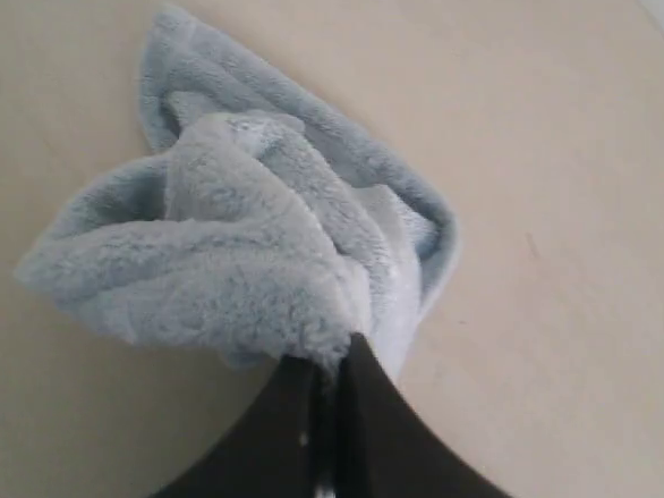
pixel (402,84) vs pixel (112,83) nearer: pixel (112,83)
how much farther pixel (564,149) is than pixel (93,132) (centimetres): 9.1
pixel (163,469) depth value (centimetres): 30.3
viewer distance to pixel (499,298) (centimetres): 37.9
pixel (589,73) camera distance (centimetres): 43.4
